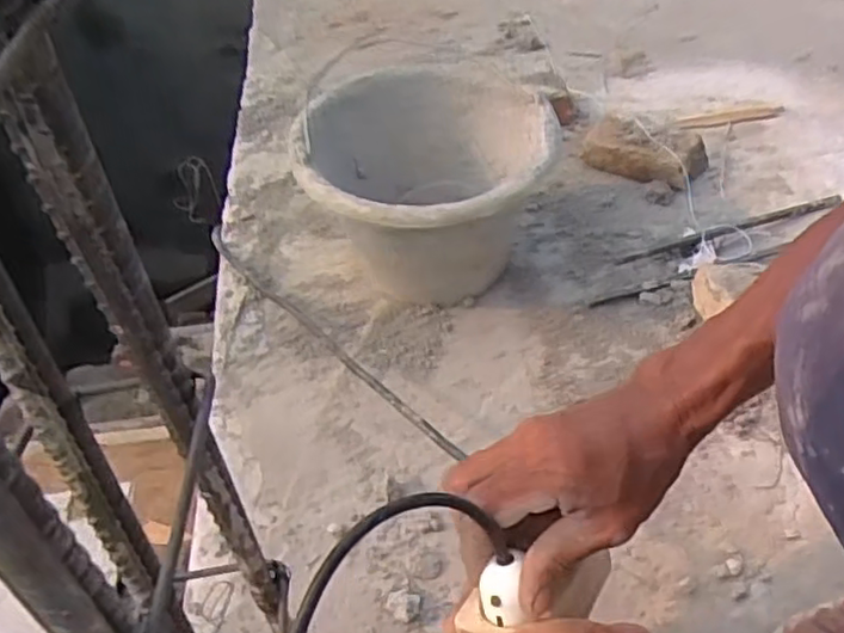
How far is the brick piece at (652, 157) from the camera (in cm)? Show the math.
Opposite edges: (583, 138), (708, 165)
Real span ≈ 16.2 cm
Apparent span = √((708 − 583)² + (165 − 138)²) = 128 px
Focal length ≈ 780 px
Distance from the camera = focal length × real span / apparent span = 780 × 16.2 / 128 = 98.7 cm
